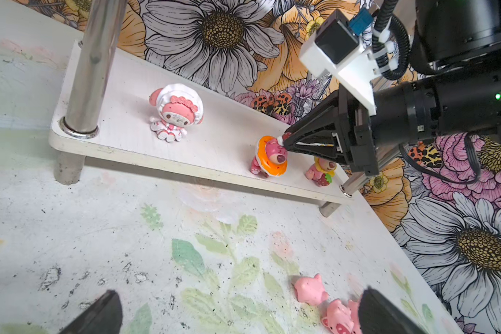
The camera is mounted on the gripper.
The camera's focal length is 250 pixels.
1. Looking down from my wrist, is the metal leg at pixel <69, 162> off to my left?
Yep.
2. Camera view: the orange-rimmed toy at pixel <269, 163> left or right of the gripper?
right
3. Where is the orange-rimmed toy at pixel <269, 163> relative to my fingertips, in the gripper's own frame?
Right by 38 mm, down by 55 mm, forward by 227 mm.
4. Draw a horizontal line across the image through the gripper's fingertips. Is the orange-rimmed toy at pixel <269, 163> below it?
Nope.
